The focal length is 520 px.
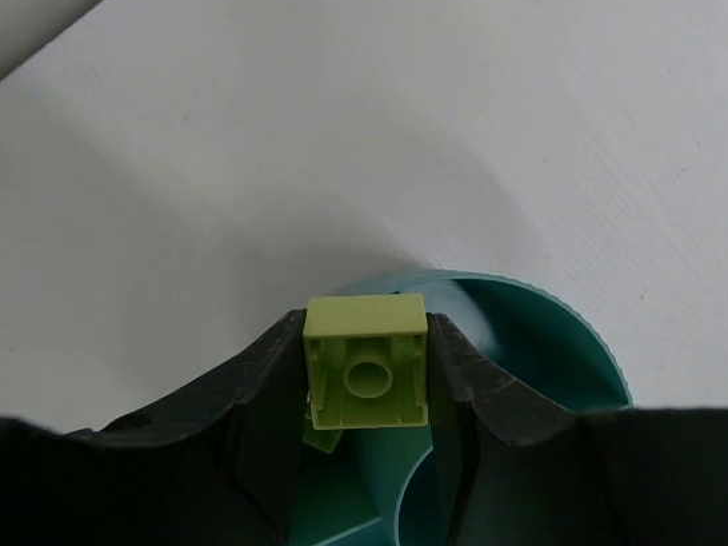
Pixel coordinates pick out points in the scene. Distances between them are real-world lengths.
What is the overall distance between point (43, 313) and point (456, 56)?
0.784ft

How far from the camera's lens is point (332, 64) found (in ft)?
0.860

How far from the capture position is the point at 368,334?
130 mm

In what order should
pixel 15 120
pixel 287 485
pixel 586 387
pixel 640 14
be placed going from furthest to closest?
pixel 640 14 > pixel 15 120 > pixel 586 387 > pixel 287 485

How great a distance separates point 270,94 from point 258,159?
0.108 feet

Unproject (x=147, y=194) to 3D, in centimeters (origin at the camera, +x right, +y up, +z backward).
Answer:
(-10.2, 3.7, -24.9)

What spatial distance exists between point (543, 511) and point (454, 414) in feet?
0.113

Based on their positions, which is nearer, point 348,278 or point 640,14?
point 348,278

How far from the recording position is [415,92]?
10.66 inches

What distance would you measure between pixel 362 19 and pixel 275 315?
0.514ft

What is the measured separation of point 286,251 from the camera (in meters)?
0.262

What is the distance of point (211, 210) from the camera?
254 mm

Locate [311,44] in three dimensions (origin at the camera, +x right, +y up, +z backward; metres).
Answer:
(-0.026, 0.114, -0.260)

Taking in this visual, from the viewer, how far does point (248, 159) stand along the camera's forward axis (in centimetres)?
25.7

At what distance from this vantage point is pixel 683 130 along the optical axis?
0.304m

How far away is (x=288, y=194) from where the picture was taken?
26.1 centimetres

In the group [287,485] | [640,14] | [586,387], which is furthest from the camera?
[640,14]

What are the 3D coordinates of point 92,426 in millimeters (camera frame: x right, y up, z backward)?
(-127, -72, -248)

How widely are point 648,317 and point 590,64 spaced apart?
15.2 centimetres

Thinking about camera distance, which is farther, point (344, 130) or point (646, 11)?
point (646, 11)

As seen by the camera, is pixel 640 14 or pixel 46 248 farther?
pixel 640 14

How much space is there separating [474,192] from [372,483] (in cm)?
16.2

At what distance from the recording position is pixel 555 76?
286mm
